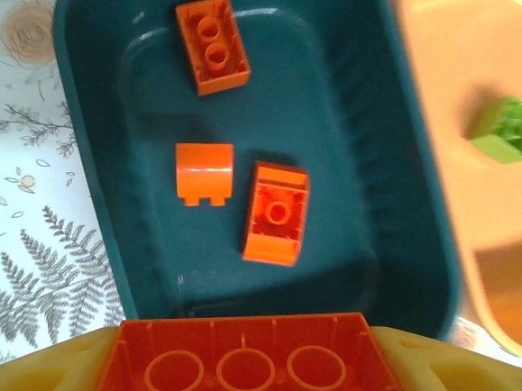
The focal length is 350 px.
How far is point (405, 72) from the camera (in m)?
0.176
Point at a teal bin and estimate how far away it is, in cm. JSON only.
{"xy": [327, 105], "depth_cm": 23.3}
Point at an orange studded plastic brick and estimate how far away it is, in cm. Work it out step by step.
Location: (299, 373)
Edge pixels: (104, 372), (390, 372)
Apparent size = 390 - 104 = 286 px
Real size ≈ 6.2 cm
Distance from the camera = focal length * real size / apparent size = 350 * 6.2 / 286 = 7.6 cm
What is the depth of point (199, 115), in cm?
22.5
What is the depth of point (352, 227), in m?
0.235
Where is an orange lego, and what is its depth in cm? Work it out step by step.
Location: (206, 22)
Edge pixels: (187, 52), (239, 37)
Apparent size = sqrt((239 - 187)^2 + (52 - 37)^2) = 54 px
Real size ≈ 3.3 cm
Distance from the camera = focal length * real size / apparent size = 350 * 3.3 / 54 = 21.4 cm
